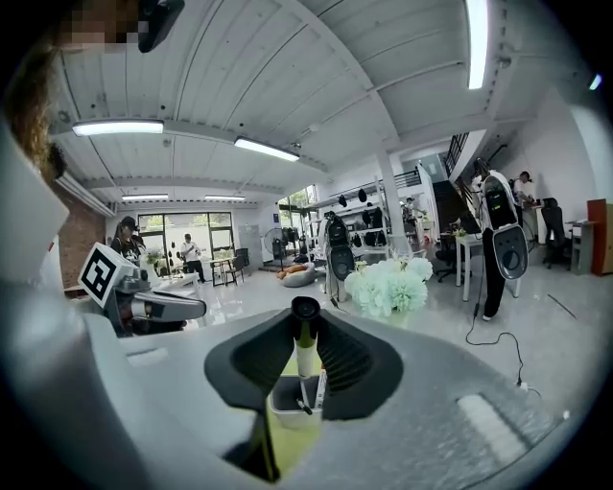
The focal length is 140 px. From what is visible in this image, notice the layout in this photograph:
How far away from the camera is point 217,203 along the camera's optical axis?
4921 mm

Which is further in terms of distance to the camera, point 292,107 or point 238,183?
point 238,183

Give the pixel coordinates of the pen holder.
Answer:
(279,414)

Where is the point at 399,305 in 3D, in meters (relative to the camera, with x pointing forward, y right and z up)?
(0.170, 0.126, -0.082)

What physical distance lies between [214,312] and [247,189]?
3395mm

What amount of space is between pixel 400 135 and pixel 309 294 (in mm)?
3617

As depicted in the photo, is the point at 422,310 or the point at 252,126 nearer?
the point at 422,310

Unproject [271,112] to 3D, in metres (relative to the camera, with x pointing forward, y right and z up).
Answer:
(1.600, -0.492, 1.884)

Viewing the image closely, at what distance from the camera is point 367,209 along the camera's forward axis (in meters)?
2.510

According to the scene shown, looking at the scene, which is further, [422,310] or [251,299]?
[251,299]

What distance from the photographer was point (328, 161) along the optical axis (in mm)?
3294

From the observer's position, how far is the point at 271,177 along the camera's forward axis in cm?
382.7

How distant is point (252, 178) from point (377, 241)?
11.565 feet

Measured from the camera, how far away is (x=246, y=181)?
3690mm

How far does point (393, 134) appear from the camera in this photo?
79.86 inches

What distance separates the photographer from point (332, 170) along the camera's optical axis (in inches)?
136.10

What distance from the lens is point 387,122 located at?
172.9 cm

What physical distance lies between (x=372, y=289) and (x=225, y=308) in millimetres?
2892
